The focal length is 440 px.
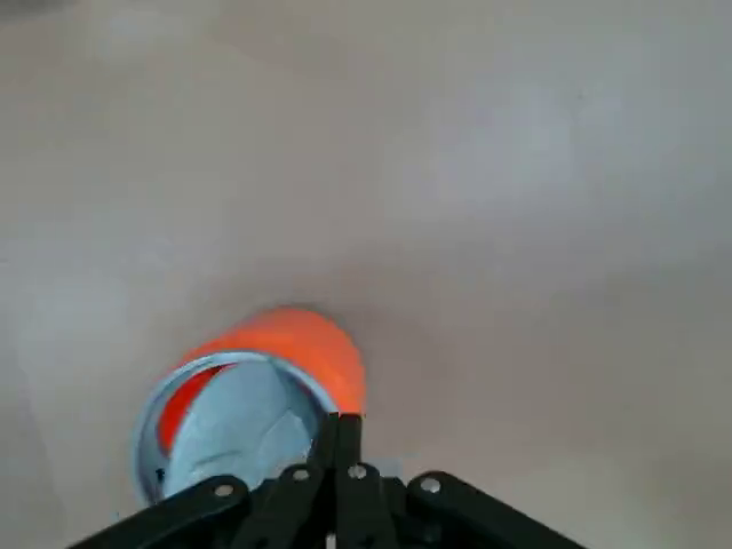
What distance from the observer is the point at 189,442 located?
1.028 feet

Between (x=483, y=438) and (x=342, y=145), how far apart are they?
0.389 metres

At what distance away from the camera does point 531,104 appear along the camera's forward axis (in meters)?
0.508

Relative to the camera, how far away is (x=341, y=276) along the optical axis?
52.6 centimetres

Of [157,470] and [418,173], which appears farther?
[418,173]

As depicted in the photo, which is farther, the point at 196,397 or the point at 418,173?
the point at 418,173

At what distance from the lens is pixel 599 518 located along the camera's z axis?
1.772ft

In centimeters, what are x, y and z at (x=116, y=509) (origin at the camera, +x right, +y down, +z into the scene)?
(-31.6, 29.3, 55.1)

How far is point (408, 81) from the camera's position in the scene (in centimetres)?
50.9

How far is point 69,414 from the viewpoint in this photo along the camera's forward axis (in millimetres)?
545

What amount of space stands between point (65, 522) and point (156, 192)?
0.430 m

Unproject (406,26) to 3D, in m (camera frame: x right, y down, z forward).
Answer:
(0.045, -0.287, 0.505)

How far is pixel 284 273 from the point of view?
527mm

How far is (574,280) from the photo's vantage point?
521 mm

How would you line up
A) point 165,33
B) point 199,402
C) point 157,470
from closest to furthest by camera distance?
point 199,402, point 157,470, point 165,33

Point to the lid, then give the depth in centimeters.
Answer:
[235, 429], 31.9 centimeters

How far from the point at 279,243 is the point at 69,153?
0.895 ft

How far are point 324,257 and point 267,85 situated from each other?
0.694 feet
